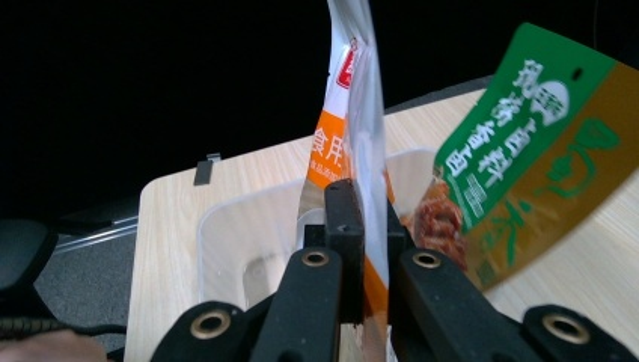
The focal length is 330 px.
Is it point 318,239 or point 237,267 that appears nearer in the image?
point 318,239

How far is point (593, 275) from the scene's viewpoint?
0.312 m

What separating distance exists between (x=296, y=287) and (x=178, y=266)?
34.1 centimetres

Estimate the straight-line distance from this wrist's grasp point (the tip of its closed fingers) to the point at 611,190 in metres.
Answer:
0.124

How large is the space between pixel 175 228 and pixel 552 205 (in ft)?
1.223

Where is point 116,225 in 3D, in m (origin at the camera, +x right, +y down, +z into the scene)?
(-0.741, 0.160, 1.195)

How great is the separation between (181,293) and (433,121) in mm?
398

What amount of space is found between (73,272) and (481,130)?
132.0 centimetres

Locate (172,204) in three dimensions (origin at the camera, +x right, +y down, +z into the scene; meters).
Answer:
(-0.187, 0.029, 0.420)

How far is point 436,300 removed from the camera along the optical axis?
58 millimetres

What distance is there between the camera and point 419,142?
17.89 inches

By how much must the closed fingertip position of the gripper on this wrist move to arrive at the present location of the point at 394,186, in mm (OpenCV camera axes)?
(70, -4, 231)

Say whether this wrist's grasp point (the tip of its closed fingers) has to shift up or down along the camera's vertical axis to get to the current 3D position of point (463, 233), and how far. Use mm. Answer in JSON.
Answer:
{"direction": "down", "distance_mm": 29}

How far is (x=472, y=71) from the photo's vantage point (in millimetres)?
1123

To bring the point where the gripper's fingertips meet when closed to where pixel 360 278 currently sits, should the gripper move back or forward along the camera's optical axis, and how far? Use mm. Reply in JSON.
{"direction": "back", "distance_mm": 33}

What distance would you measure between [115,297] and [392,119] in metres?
1.029

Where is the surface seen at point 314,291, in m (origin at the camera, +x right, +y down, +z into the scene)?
(-0.001, 0.021, 0.061)

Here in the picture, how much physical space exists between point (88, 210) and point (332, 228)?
135.5 centimetres

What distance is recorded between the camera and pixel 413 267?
68 mm

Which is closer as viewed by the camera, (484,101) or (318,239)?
(318,239)

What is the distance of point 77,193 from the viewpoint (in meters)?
0.993

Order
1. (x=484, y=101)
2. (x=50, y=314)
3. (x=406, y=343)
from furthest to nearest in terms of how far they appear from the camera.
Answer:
(x=50, y=314) > (x=484, y=101) > (x=406, y=343)

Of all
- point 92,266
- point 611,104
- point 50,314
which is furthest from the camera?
point 92,266

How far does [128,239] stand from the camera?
1.164 m

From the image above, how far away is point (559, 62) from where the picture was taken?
0.649ft

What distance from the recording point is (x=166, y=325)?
0.318 metres

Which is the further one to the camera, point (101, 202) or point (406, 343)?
point (101, 202)
